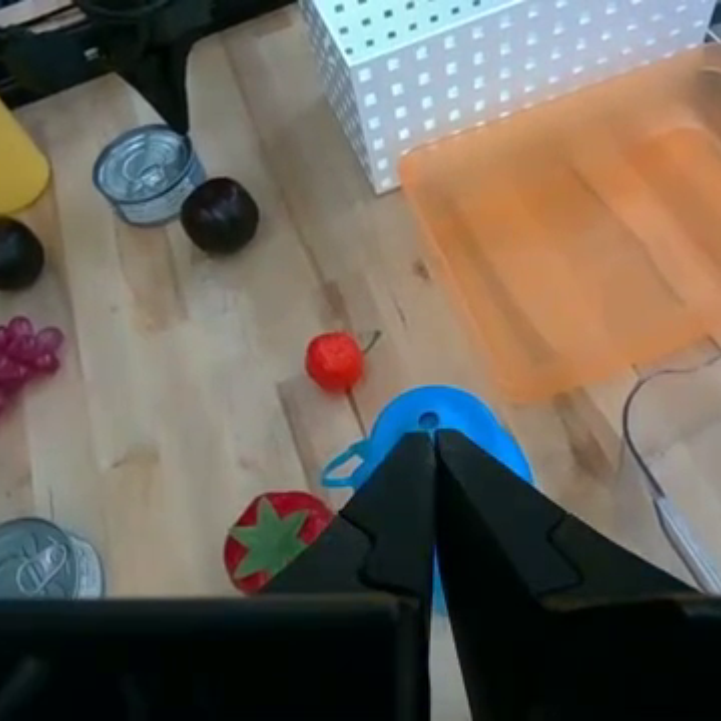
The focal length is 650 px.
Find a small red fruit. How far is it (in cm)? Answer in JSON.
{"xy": [285, 519], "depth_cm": 34.1}
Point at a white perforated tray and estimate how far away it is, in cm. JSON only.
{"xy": [431, 63], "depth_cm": 43.2}
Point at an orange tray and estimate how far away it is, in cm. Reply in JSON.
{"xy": [645, 213], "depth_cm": 47.2}
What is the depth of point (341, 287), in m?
0.482
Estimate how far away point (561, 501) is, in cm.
38.4
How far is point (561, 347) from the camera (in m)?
0.431
